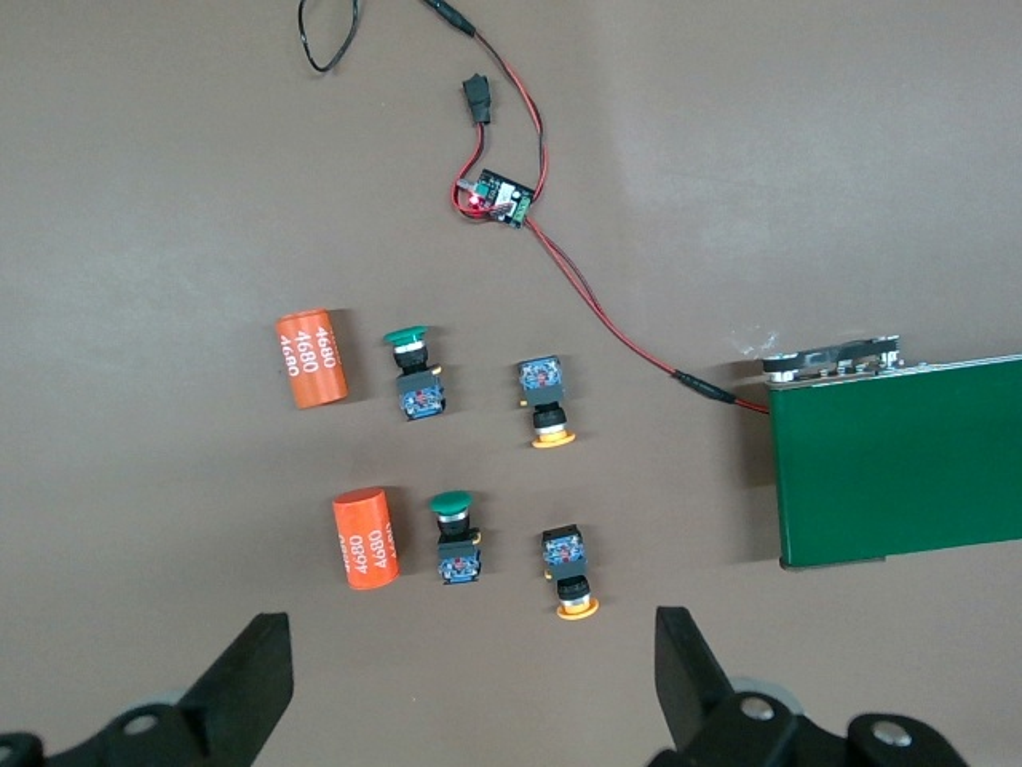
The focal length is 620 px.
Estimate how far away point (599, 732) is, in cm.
60.5
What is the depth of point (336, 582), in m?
0.591
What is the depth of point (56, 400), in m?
0.570
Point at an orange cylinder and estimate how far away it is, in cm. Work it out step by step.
Position in the image: (316, 382)
Edge pixels: (300, 311), (323, 403)
Apparent size = √((323 - 300)² + (403 - 311)²) = 95 px
Physical size ≈ 7.9 cm
Depth = focal length · physical size / apparent size = 620 · 7.9 / 95 = 51.6 cm
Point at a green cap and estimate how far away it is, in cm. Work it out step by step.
Position in the image: (444, 504)
Edge pixels: (430, 503), (470, 503)
Apparent size = 470 - 430 = 40 px
Physical size ≈ 3.6 cm
Depth = focal length · physical size / apparent size = 620 · 3.6 / 40 = 55.8 cm
